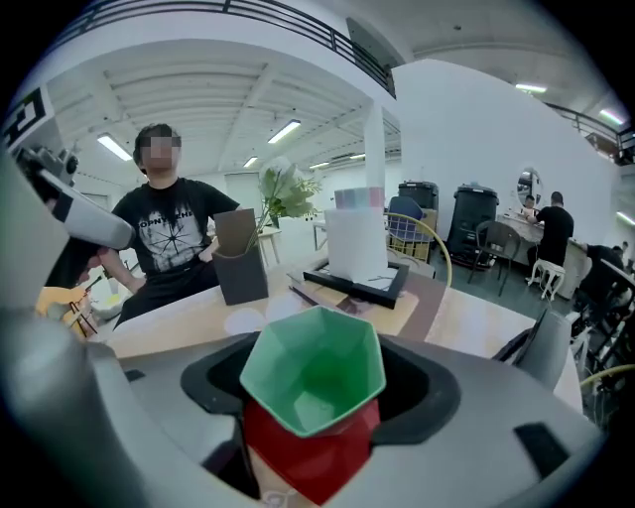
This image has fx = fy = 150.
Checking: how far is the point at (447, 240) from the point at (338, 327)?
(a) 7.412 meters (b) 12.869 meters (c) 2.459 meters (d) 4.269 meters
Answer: c
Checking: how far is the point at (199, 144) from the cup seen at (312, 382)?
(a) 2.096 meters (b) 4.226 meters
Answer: b
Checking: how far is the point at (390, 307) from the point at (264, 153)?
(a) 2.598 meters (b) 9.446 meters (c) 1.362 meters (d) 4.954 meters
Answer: d
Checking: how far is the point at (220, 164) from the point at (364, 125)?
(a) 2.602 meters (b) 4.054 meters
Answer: b
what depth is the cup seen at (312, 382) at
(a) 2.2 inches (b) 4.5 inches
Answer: b
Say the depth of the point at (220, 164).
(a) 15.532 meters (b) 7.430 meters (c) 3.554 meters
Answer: c
